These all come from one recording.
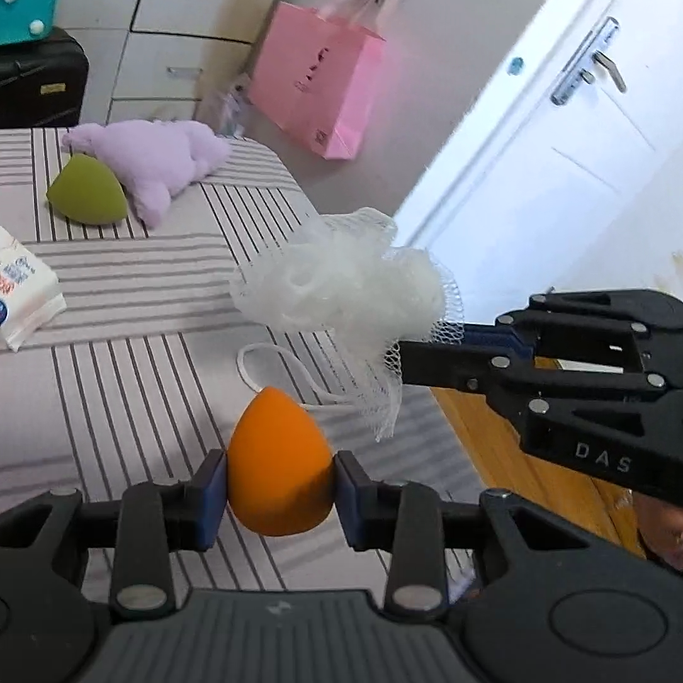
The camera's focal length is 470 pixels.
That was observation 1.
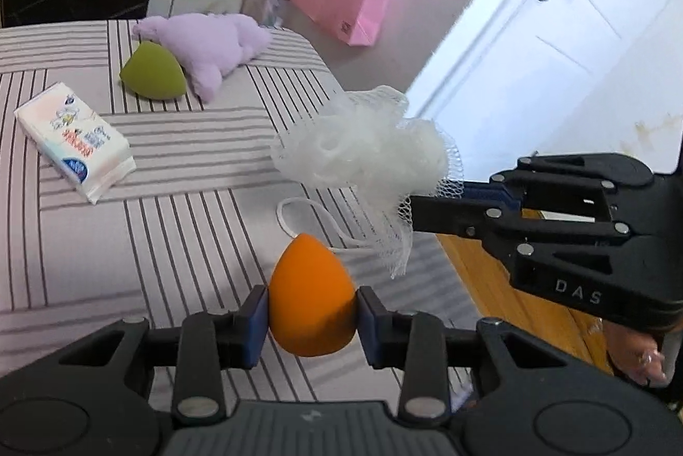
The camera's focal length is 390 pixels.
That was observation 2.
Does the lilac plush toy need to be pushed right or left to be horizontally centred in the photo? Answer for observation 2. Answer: Right.
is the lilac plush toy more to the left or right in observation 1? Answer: Left.
